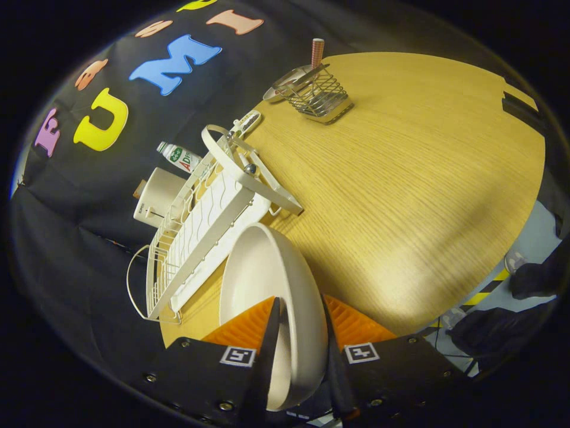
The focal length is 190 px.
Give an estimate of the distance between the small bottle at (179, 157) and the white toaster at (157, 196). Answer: 13.1 centimeters
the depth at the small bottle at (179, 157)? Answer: 44.8 centimeters
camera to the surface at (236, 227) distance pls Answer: 29.9 centimeters
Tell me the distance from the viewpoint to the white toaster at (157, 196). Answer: 42.5 centimeters
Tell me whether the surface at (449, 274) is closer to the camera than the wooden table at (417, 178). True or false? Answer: True
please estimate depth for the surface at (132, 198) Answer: 72.4 centimeters
